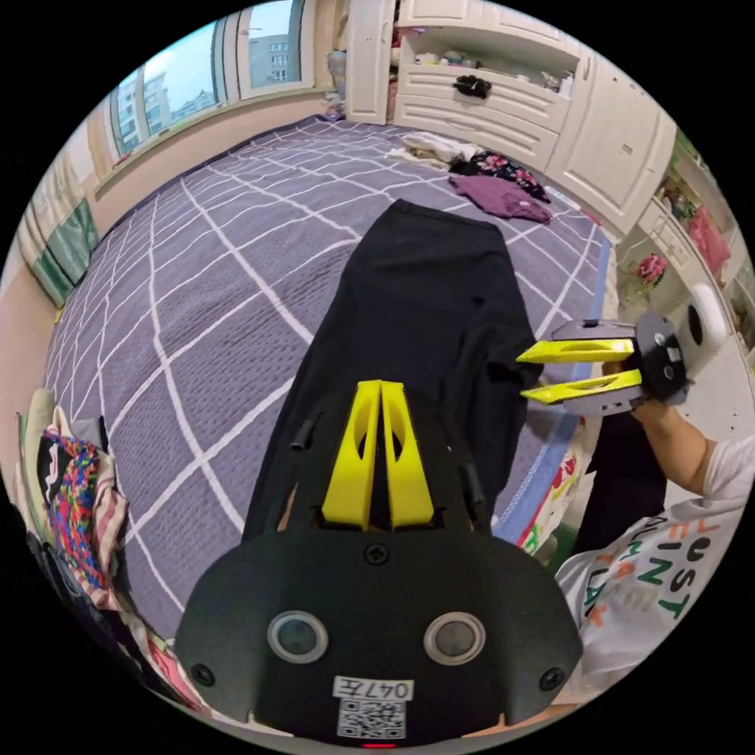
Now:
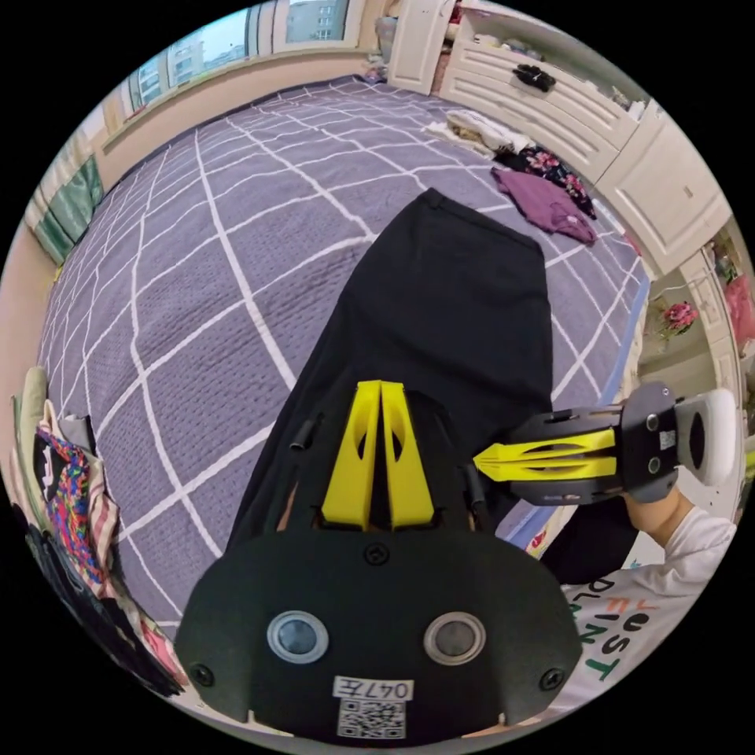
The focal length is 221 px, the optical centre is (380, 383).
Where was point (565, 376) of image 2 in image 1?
[545, 319]
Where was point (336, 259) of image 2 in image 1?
[335, 254]
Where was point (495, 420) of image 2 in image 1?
[490, 348]
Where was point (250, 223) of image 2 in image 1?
[257, 241]
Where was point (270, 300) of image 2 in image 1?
[285, 288]
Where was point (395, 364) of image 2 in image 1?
[396, 315]
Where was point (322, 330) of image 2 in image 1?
[332, 302]
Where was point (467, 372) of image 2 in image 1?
[455, 315]
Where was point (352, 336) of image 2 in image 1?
[357, 300]
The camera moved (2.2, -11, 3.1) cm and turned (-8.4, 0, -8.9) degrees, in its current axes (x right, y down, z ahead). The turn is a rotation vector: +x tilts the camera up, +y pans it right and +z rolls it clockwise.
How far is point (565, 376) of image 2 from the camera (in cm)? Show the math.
Same point in image 1: (545, 319)
Lens distortion: too large to triangulate
Estimated depth ≈ 29.4 cm
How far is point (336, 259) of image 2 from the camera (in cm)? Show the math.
Same point in image 1: (335, 254)
Lens distortion: too large to triangulate
Estimated depth ≈ 28.7 cm
